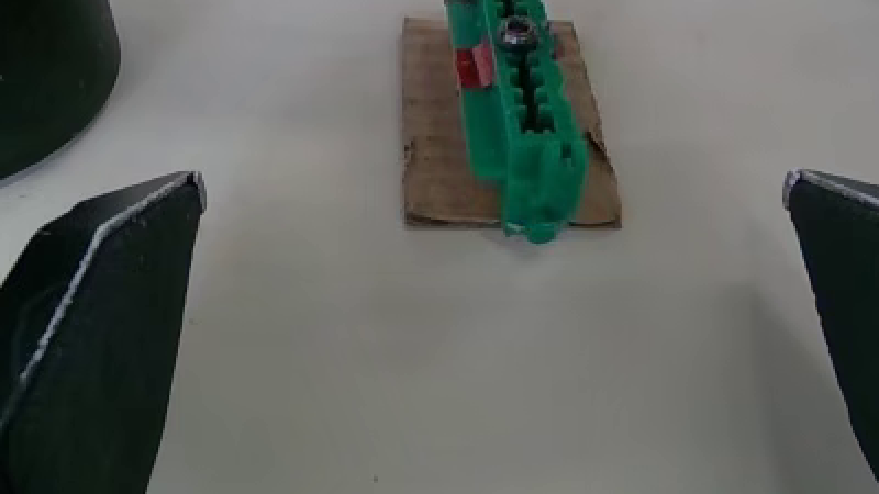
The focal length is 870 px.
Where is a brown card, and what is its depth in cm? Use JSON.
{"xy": [442, 192], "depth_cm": 11.4}
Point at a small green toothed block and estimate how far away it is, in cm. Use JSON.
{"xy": [526, 143], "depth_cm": 10.1}
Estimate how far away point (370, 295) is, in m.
0.105
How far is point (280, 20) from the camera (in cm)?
14.1
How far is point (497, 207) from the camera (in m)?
0.113
